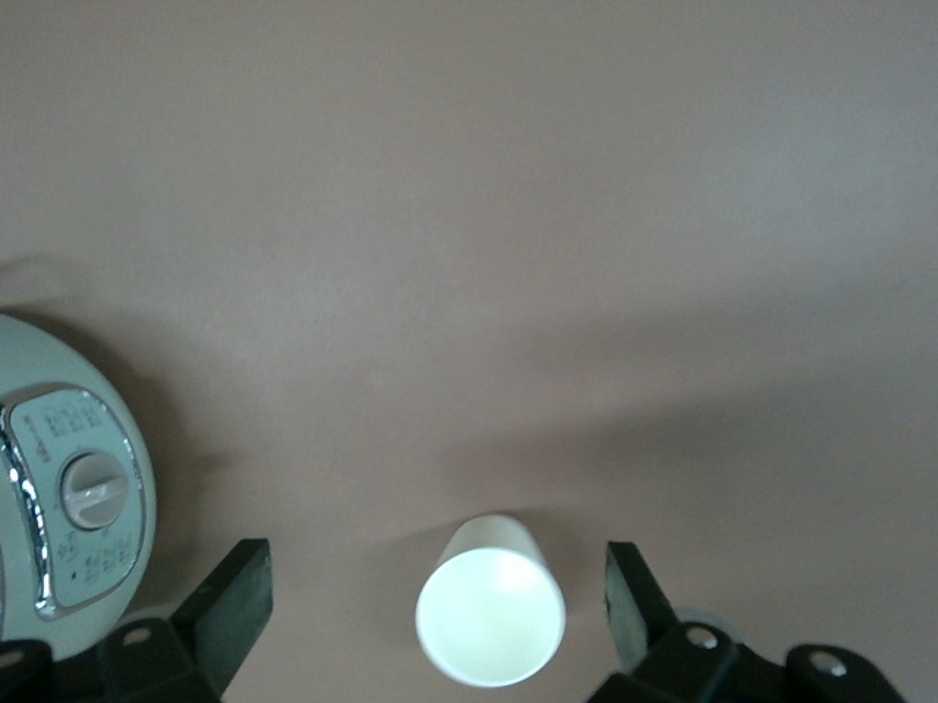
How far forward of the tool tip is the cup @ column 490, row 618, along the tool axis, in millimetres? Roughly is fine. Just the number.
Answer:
124
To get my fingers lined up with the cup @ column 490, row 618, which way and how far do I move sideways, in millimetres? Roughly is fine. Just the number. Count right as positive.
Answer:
19
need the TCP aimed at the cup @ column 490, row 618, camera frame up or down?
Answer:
down
